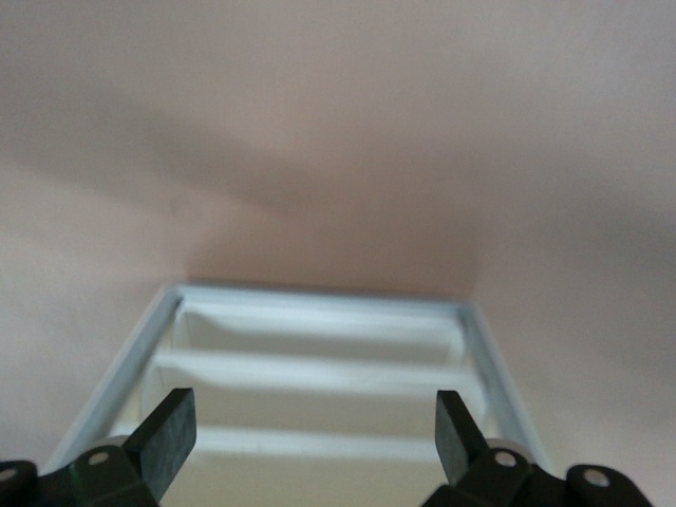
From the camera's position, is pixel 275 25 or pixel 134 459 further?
pixel 275 25

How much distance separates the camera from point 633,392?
17.35 inches

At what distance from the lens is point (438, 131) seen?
0.30 m

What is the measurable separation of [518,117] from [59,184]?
0.36 metres

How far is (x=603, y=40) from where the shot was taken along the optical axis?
0.27m

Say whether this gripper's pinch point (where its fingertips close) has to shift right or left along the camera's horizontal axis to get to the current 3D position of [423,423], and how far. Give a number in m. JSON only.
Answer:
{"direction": "right", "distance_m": 0.078}

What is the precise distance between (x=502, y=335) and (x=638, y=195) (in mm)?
168

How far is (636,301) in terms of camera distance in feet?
1.24

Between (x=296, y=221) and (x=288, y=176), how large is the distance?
0.129ft

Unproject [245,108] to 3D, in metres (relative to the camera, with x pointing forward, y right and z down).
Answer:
(0.298, -0.070, -0.109)

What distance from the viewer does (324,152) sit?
0.31 meters

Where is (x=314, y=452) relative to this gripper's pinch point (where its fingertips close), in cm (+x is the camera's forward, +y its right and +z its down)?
(8.6, -0.6, 5.7)

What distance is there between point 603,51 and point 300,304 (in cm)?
29.5

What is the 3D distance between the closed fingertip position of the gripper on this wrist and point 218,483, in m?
0.16

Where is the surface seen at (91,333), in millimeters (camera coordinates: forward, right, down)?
(421, -259, 78)

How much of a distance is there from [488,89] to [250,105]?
0.17 m

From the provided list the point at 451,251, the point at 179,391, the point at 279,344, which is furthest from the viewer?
the point at 279,344

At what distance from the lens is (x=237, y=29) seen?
0.890ft

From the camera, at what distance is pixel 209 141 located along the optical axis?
0.31m

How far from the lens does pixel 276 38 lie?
274mm

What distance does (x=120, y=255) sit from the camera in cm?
36.9

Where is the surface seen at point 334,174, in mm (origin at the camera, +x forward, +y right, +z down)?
(323, -6, -66)

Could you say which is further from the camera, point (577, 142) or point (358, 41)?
point (577, 142)

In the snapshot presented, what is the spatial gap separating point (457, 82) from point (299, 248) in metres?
0.18

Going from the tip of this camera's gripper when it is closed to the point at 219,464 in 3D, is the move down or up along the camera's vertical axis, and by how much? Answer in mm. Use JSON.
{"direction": "down", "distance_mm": 69}

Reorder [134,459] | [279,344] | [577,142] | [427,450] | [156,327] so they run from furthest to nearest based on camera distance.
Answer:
[279,344]
[156,327]
[577,142]
[427,450]
[134,459]

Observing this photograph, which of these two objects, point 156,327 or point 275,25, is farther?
point 156,327
